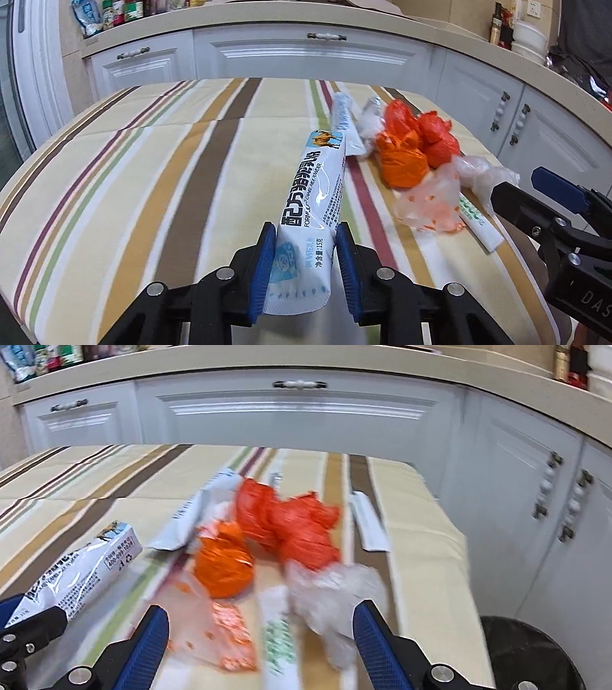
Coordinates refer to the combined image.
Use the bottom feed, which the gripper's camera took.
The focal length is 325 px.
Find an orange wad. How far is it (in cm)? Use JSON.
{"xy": [224, 567], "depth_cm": 19.9}
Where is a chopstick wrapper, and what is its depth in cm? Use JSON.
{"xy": [281, 659], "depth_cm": 15.9}
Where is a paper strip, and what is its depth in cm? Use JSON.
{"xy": [369, 525], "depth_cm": 27.8}
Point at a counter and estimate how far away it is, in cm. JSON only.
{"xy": [308, 358], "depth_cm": 61.9}
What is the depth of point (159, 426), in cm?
74.0
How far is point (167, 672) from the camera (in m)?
0.16
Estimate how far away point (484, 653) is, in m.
0.16
